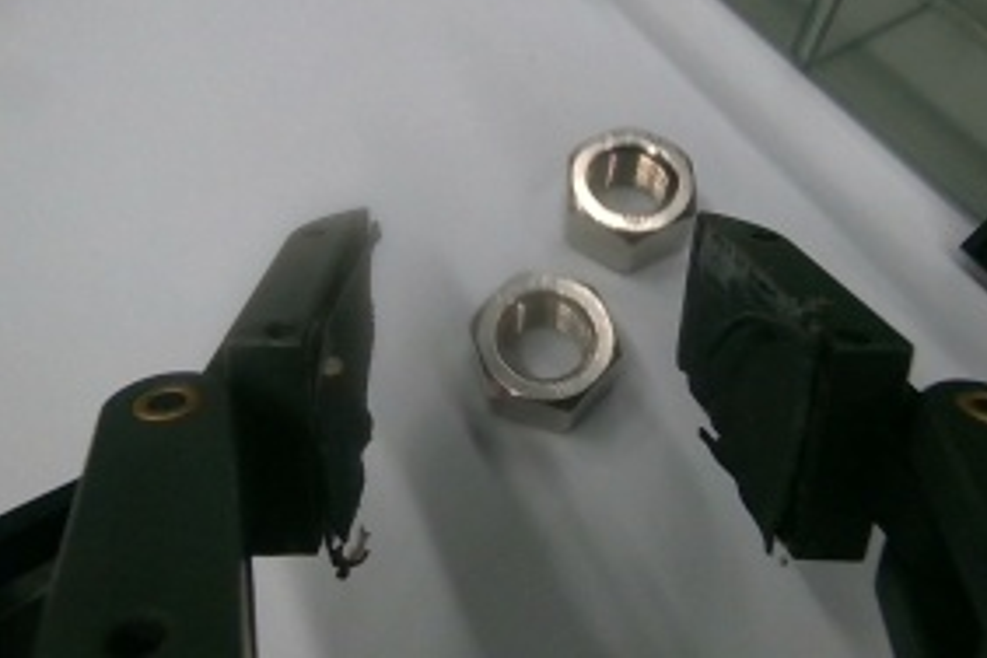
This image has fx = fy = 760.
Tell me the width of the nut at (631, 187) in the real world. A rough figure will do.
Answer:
I'd estimate 2 centimetres.
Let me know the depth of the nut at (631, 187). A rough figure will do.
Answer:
Somewhere near 14 centimetres.
